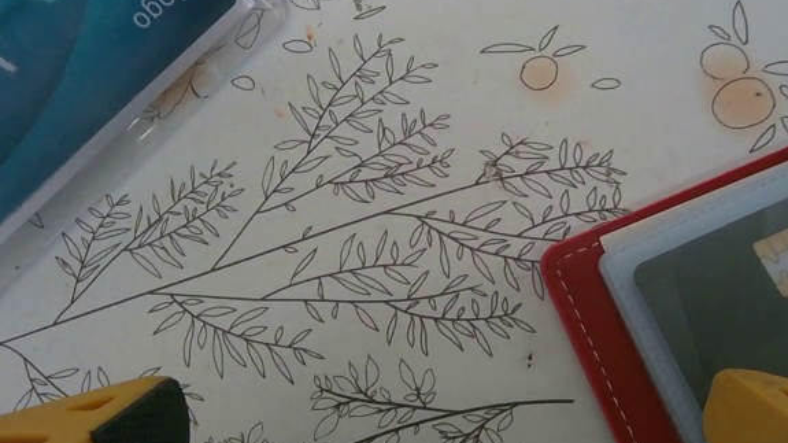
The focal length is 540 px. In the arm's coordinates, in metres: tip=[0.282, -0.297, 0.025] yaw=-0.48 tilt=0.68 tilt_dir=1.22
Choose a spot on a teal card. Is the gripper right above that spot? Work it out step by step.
Teal card: at (82, 22)
Going straight down, the gripper lands at: (452, 390)
Offset right in the picture ≈ -0.073 m
Offset up in the picture ≈ 0.075 m
Picture right, in the arm's axes = (cos(yaw), sin(yaw)) = (cos(-0.48), sin(-0.48)) = (0.887, -0.462)
Picture up, in the arm's axes = (-sin(yaw), cos(yaw)) = (0.462, 0.887)
Move = offset right · picture right + offset up · picture up = -0.073 · (0.887, -0.462) + 0.075 · (0.462, 0.887) = (-0.030, 0.100) m
New position = tip + move = (0.282, -0.297) + (-0.030, 0.100) = (0.252, -0.197) m
Length of the move = √((-0.030)² + 0.100²) = 0.104 m
Lined up (within 0.02 m)? 0.104 ≥ 0.02, so no
